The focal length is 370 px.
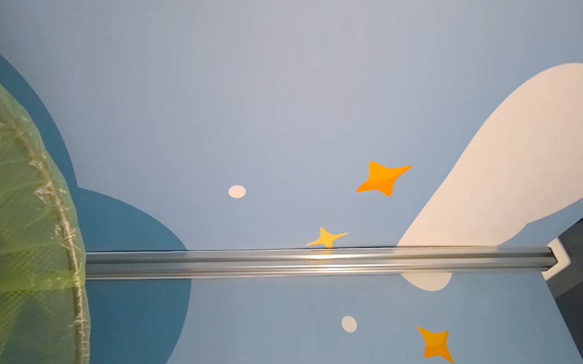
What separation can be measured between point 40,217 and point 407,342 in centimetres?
55.1

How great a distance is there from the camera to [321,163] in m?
0.482

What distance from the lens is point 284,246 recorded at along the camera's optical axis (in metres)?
0.603

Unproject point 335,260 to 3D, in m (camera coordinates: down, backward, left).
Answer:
(0.123, -0.616, -0.067)

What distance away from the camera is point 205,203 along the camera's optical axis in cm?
50.3

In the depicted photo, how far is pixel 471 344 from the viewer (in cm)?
61.2

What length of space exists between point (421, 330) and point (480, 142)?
0.921 ft

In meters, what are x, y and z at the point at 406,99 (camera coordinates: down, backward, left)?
(-0.077, -0.433, -0.116)

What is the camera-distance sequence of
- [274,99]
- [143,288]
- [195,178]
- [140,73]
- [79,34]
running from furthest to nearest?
[143,288] > [195,178] > [274,99] > [140,73] > [79,34]

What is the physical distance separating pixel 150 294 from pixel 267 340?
0.189 m

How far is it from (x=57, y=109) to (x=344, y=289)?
1.549ft

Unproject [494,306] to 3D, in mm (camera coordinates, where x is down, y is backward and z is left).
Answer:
(196, -660, -324)

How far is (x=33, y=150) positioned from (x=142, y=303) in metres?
0.401

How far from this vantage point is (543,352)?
0.634 meters

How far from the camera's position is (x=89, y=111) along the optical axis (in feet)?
1.231

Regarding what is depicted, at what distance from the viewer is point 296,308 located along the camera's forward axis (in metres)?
0.573

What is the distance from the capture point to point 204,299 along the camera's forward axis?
21.41 inches

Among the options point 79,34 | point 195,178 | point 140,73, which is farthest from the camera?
point 195,178

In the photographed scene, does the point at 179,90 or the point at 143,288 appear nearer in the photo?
the point at 179,90

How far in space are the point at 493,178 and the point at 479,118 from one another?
4.65 inches

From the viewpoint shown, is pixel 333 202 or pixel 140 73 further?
pixel 333 202

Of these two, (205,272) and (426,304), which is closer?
(205,272)

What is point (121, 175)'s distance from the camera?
1.453ft
